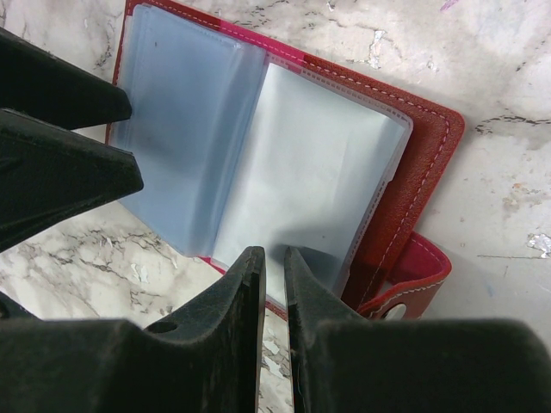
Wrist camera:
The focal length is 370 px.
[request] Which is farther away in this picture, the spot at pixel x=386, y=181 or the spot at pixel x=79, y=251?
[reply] The spot at pixel x=79, y=251 sits farther back.
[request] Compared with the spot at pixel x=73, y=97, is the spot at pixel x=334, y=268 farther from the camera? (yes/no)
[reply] No.
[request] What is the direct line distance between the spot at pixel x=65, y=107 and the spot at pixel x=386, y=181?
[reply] Around 13.8 centimetres.
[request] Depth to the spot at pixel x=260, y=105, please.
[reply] Around 14.1 centimetres.
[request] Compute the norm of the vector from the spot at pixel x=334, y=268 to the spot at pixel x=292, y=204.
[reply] I'd say 2.8 centimetres.
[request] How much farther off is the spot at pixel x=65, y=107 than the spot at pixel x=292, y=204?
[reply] About 2.2 centimetres further away.
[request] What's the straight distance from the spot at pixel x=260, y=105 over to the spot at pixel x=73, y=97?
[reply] Straight line: 8.4 centimetres.
